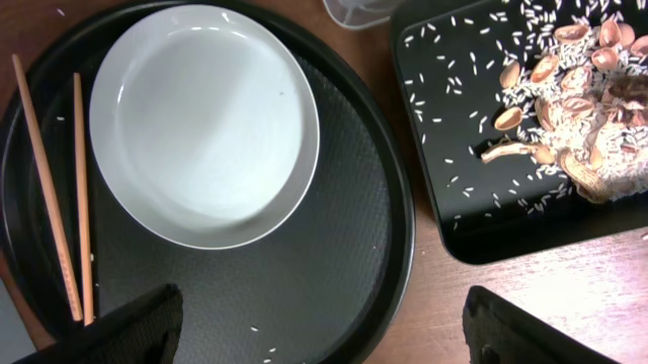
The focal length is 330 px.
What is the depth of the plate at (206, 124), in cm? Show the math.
Physical size ≈ 18.6 cm
Edges: (89, 126), (318, 126)
Size in the image = 318 - 89 = 229 px
Distance = focal length · physical size / size in the image = 330 · 18.6 / 229 = 26.8 cm
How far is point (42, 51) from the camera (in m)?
0.28
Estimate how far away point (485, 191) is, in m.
0.26
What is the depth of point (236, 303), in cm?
29.9
